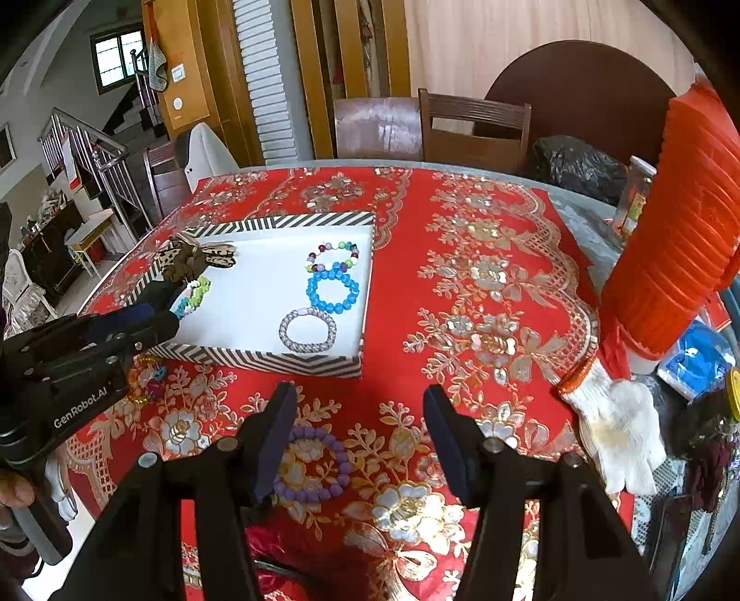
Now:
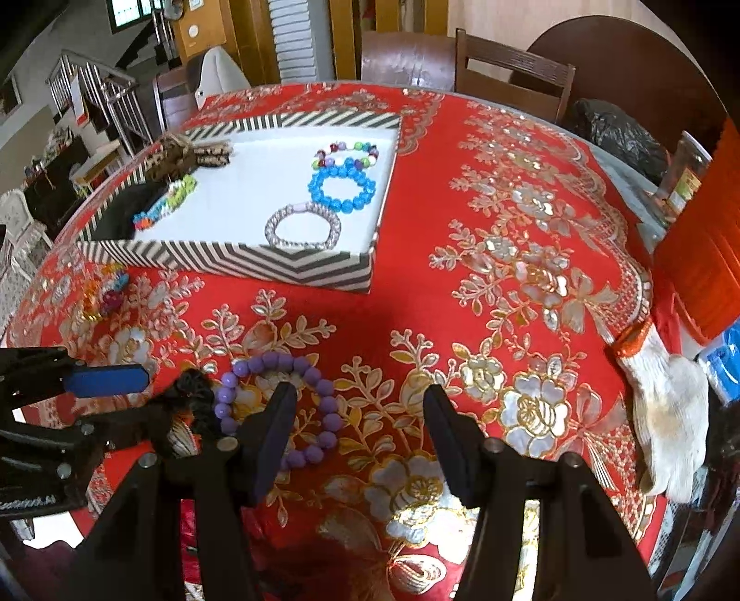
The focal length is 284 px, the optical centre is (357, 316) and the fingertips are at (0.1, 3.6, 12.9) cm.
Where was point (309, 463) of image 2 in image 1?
[333, 496]
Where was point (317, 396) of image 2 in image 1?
[334, 453]
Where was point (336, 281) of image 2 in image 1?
[337, 373]
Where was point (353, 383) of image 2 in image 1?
[356, 441]
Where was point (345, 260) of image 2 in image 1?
[342, 361]
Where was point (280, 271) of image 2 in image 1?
[297, 368]
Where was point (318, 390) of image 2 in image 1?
[334, 449]
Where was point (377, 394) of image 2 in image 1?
[373, 446]
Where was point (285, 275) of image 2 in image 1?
[300, 371]
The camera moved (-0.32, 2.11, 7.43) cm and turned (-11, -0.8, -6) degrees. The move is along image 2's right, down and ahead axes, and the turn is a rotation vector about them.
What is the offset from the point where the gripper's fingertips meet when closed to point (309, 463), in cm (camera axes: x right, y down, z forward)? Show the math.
Match in image 1: (333, 496)
Lens distortion: too large to triangulate
Depth ≈ 12.4 cm
Right of the camera ≈ -2.4 cm
Down from the camera ≈ 7.2 cm
Offset = (right, down, depth) − fingertips = (-2.4, 7.2, 12.4) − (0.1, 3.6, 12.9) = (-2.5, 3.6, -0.5) cm
Between the fingers? no
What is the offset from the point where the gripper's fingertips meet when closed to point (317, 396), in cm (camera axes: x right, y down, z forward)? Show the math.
Match in image 1: (334, 453)
Lens distortion: too large to triangulate
Depth ≈ 14.4 cm
Right of the camera ≈ -2.1 cm
Down from the camera ≈ 4.2 cm
Offset = (right, down, depth) − fingertips = (-2.1, 4.2, 14.4) − (0.1, 3.6, 12.9) = (-2.2, 0.6, 1.5) cm
Between the fingers? maybe
